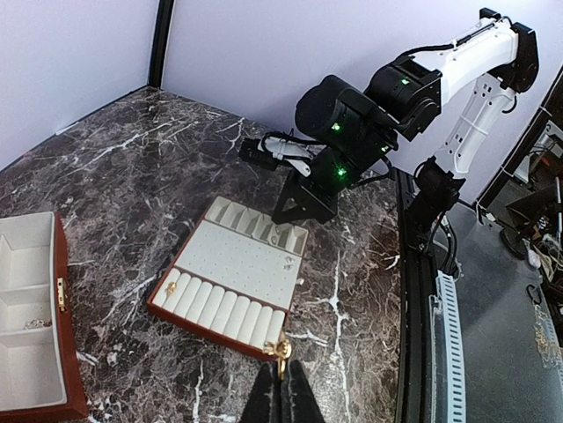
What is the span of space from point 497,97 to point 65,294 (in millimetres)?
643

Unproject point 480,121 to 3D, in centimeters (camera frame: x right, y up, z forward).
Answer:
(34.8, 15.4, 41.0)

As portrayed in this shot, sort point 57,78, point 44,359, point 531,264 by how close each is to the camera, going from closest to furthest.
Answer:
point 44,359
point 57,78
point 531,264

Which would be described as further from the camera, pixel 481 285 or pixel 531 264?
pixel 531 264

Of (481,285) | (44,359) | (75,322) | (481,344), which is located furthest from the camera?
(481,285)

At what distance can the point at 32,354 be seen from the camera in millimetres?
222

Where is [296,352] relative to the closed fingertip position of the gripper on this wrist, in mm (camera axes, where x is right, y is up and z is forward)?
(25, -111, 239)

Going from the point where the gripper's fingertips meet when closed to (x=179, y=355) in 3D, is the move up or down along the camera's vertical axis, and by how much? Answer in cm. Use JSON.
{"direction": "down", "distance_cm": 9.9}

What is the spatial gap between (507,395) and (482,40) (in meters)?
0.539

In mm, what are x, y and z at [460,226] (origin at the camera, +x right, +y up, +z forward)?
(465, -33, 655)

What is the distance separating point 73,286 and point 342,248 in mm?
400

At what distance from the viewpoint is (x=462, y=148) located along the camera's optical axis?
1.490 feet

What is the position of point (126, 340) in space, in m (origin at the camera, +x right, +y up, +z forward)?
(-0.161, -0.139, 0.282)

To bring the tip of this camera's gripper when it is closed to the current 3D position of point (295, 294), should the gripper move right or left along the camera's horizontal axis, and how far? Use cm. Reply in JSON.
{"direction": "right", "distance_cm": 2.6}

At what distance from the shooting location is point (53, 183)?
1.312 ft

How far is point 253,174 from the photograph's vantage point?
565 mm

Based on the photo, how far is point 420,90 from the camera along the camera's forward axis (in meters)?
0.283

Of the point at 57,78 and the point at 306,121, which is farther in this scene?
the point at 57,78

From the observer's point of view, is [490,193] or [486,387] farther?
[490,193]

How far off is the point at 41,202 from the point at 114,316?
0.233 meters

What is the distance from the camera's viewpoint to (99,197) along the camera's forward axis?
0.414 metres

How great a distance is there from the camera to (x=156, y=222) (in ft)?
1.361

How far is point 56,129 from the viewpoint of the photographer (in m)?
0.507

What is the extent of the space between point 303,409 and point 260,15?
778 mm

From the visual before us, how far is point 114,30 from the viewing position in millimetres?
543

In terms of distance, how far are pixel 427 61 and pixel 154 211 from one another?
0.424m

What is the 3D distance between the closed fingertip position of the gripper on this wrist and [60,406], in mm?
219
